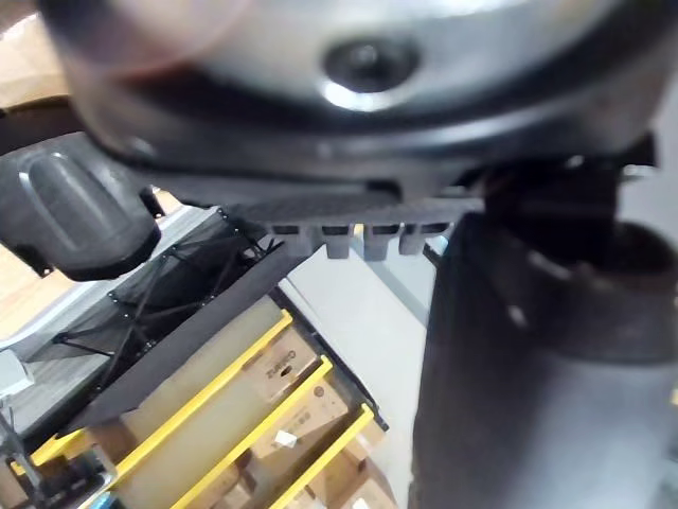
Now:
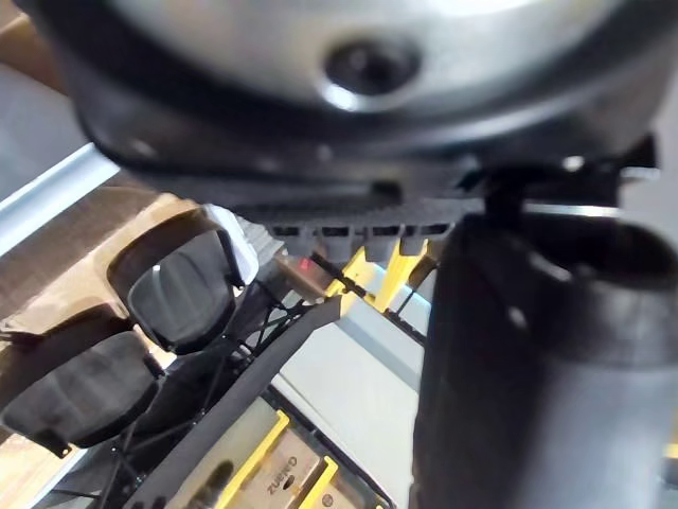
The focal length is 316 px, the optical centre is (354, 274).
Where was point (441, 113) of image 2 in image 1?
moved
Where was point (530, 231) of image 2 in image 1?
on the gripper
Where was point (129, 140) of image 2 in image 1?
on the gripper
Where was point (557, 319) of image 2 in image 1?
on the gripper
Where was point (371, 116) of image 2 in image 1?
moved
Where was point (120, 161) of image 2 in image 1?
on the gripper
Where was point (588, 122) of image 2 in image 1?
on the gripper
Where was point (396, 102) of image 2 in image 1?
moved
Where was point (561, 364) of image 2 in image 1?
on the gripper
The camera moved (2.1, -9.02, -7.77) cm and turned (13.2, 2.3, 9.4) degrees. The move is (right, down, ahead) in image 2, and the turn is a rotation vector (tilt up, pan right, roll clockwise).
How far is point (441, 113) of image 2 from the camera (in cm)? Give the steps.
Match in image 1: it moved, so can't triangulate
Estimated depth ≈ 4.7 cm
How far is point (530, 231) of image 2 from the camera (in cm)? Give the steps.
Match in image 1: it moves with the camera, so can't triangulate
Estimated depth ≈ 4.8 cm
